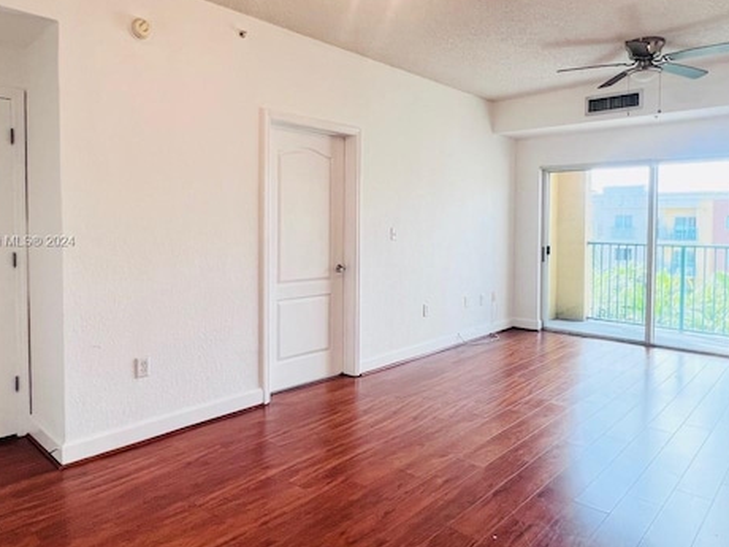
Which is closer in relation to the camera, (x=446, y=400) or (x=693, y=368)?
(x=446, y=400)

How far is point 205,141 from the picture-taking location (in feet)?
10.9

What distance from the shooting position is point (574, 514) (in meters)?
2.37

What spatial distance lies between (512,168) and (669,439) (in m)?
3.90

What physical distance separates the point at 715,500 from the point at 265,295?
9.28 ft

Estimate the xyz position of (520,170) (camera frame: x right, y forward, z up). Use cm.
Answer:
(193, 629, 128)

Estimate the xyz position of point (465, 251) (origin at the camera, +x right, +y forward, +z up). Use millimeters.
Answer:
(1109, 5654, 251)

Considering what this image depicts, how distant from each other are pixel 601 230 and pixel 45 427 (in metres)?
5.71

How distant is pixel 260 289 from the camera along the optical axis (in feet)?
12.1

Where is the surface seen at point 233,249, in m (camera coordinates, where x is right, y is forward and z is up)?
(-0.87, 3.52, 0.17)

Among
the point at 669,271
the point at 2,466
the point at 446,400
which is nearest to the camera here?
the point at 2,466

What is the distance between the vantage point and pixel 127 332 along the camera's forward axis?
3.08 m

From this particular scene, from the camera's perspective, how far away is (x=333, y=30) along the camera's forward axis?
12.2 ft

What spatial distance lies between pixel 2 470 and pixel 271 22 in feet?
10.3

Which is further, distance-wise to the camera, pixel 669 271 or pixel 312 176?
pixel 669 271

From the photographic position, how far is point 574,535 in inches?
87.4

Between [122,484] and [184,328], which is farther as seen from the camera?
[184,328]

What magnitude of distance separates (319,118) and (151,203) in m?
1.49

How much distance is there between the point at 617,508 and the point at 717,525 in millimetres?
396

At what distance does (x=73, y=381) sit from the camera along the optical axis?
291 cm

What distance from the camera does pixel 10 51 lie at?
3.08 meters

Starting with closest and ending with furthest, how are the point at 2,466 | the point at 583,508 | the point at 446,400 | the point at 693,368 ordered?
the point at 583,508
the point at 2,466
the point at 446,400
the point at 693,368

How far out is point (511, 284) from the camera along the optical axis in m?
6.44
